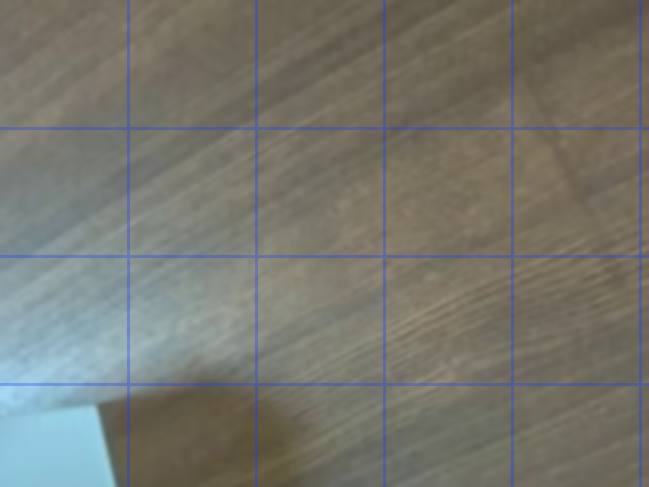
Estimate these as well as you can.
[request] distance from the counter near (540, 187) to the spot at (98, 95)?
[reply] 218 mm
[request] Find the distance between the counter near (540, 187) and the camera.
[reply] 345 mm
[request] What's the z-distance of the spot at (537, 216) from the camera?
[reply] 343 mm
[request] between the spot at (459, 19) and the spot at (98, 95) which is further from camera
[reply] the spot at (98, 95)
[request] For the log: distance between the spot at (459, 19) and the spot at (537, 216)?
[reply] 91 mm
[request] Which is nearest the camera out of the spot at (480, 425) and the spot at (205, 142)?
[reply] the spot at (480, 425)
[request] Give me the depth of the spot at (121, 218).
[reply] 407 mm
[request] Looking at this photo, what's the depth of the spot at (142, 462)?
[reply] 389 mm
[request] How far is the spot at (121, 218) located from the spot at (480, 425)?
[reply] 193 mm
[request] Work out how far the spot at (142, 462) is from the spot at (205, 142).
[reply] 150 mm
